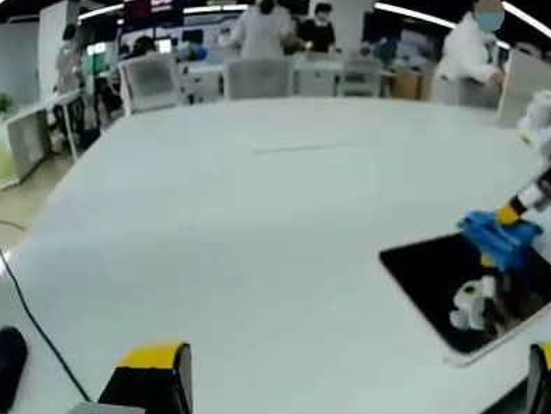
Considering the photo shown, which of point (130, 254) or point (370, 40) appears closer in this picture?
point (130, 254)

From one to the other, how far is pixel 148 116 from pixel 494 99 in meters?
1.899

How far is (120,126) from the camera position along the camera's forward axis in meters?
0.946

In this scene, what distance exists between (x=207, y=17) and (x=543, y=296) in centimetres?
658.4

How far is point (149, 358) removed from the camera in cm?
10.2

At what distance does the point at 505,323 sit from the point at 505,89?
1.175 meters

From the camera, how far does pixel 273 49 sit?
7.753 ft

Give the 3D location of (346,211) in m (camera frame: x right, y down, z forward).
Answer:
(0.101, 0.007, 0.418)

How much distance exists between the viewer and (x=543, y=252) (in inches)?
11.80

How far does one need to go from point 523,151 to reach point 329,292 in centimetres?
93.0

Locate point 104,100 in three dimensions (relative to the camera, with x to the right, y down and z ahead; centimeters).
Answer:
(-222.8, -128.3, 314.6)

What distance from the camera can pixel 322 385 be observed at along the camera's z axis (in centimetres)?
20.1

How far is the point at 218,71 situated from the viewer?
8.917 feet

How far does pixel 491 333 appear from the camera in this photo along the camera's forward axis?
0.208m

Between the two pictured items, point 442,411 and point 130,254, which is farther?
point 130,254

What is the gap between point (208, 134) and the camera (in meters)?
0.771

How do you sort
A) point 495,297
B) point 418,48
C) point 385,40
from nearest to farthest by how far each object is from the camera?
point 495,297
point 385,40
point 418,48

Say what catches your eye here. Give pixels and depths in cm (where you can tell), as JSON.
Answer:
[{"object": "mirror", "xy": [471, 282]}, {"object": "white table", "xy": [210, 237], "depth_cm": 37.6}, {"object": "blue cleaning cloth", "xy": [495, 235], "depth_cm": 31.1}]
